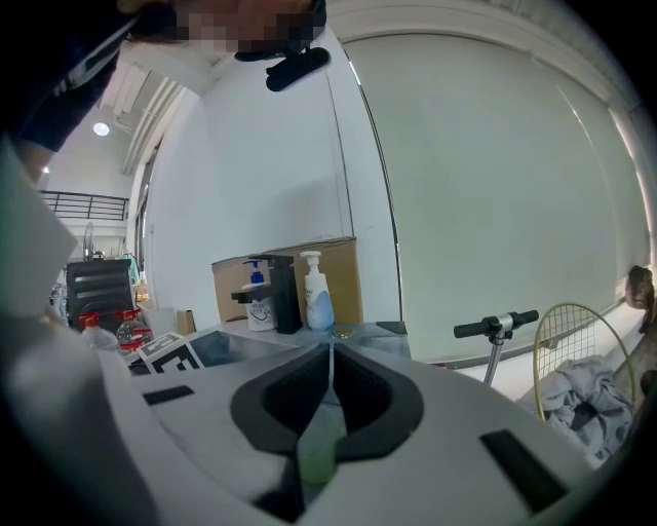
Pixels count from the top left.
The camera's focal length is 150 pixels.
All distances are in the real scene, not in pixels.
How far apart, point to point, are the spot at (x=422, y=309) and the spot at (x=414, y=339)?

They're about 5.0 in apart.

How far apart, point to point, are the spot at (x=390, y=269) and the spot at (x=452, y=195)?

They're about 16.9 in apart.

How far apart, point to point, are the spot at (x=431, y=228) and the spot at (x=244, y=185)?

They're about 28.5 in apart.

Depth reading at the spot at (x=414, y=339)?

Somewhere near 21.1 in.

From where this photo was taken, how far away is the spot at (x=452, y=220)?

18.6 in from the camera.

Is the spot at (x=422, y=309) located more distant from the camera compared to the spot at (x=390, y=269)?

yes

How far away from the viewer does the spot at (x=452, y=195) sit?

Depth: 18.2 in.

Say the depth of the spot at (x=244, y=185).

The camera is 20.6 in from the spot at (x=244, y=185).

